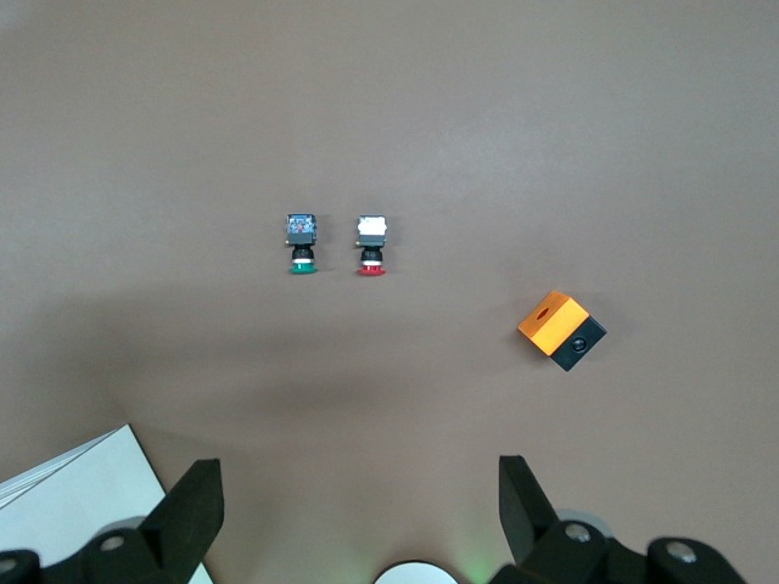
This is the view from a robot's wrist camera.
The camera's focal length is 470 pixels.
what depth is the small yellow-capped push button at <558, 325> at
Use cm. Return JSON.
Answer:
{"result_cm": 58.2}
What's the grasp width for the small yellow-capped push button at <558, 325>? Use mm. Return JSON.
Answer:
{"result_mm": 88}
